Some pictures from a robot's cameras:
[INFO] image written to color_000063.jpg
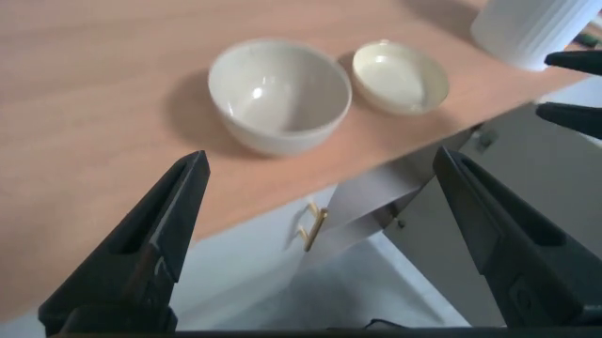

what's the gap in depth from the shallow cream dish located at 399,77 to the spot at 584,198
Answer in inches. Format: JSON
{"value_in": 2.9}
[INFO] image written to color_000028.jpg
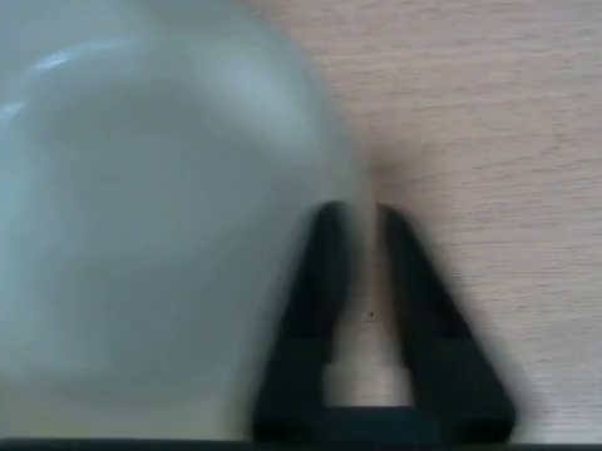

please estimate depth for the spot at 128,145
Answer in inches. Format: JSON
{"value_in": 5.6}
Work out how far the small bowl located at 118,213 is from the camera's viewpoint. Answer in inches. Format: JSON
{"value_in": 5.7}
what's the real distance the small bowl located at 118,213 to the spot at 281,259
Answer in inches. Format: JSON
{"value_in": 2.3}
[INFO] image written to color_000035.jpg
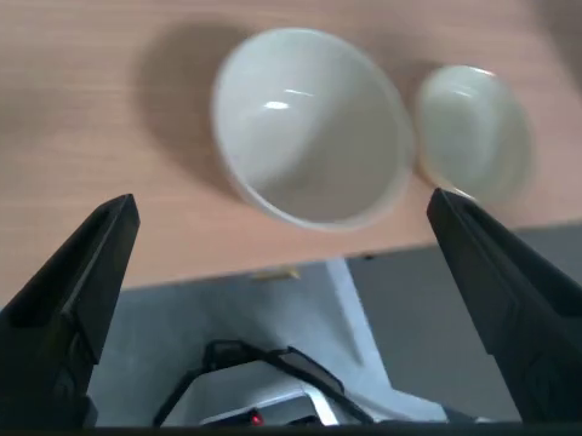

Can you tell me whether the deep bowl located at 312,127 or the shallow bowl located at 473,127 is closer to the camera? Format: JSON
{"value": "deep bowl"}
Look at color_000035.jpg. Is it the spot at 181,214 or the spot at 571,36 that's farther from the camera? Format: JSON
{"value": "spot at 571,36"}
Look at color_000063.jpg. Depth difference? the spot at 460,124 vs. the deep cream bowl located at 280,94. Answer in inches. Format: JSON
{"value_in": 2.3}
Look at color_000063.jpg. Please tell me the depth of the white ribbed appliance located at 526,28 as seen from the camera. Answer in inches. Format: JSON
{"value_in": 19.3}
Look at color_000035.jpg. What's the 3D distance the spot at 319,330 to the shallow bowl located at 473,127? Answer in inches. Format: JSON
{"value_in": 31.9}
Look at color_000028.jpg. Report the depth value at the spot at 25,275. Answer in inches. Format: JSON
{"value_in": 5.8}
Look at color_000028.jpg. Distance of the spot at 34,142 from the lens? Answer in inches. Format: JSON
{"value_in": 5.7}
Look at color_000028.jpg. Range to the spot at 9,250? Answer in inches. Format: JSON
{"value_in": 5.8}
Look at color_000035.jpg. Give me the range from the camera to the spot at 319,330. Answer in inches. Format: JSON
{"value_in": 44.0}
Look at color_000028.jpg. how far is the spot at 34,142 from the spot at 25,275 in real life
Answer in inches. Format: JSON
{"value_in": 1.8}
